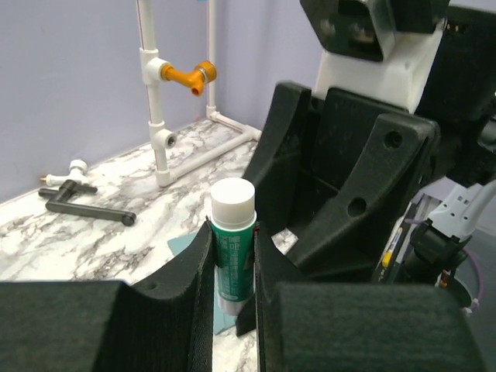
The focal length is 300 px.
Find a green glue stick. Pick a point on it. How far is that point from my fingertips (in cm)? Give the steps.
Where the fingertips would meet: at (236, 228), depth ≈ 14.9 cm
Green glue stick: at (233, 194), depth ≈ 12.1 cm
Ahead = object depth − fingertip depth = 12.1 − 14.9 = -2.8 cm
Right of the fingertips ≈ 0.0 cm
Down from the fingertips ≈ -1.7 cm
Total distance = √(ahead² + right² + down²) = √((-2.8)² + 0.0² + (-1.7)²) = 3.3 cm
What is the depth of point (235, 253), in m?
0.127
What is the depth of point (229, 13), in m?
0.925
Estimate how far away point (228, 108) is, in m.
1.123
